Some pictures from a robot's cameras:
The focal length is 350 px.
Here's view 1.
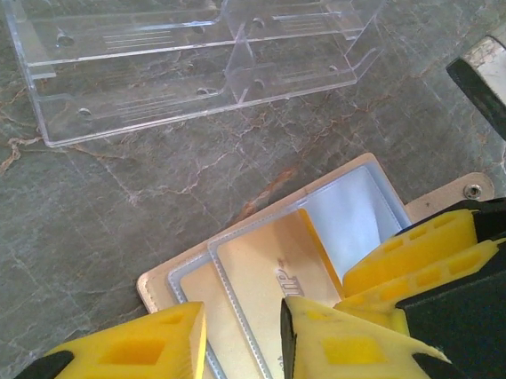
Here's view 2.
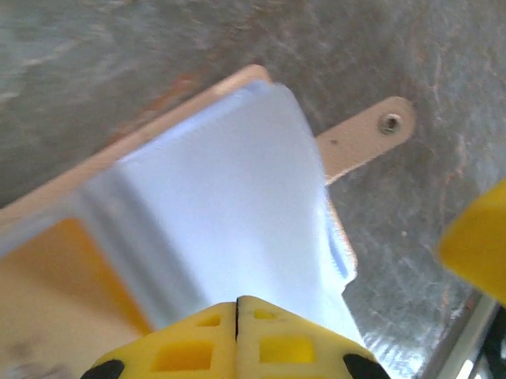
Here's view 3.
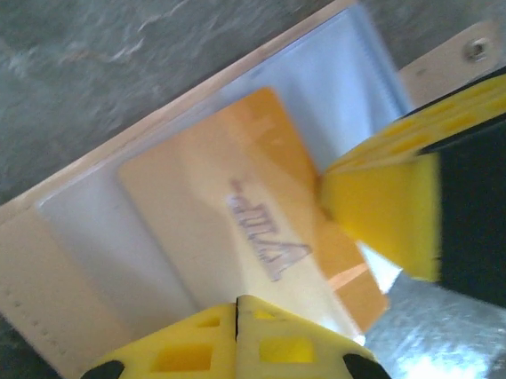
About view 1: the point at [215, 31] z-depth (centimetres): 20.4
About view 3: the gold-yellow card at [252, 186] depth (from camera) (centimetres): 10.6
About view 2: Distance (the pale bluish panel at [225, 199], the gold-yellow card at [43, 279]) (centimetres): 5.9
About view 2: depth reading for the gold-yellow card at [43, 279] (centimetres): 8.5
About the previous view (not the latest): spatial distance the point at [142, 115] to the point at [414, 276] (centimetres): 18.2
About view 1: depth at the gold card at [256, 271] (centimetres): 16.8
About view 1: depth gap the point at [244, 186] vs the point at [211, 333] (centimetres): 3.4
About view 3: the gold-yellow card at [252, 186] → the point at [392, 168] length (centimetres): 4.0
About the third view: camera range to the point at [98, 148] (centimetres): 8.9
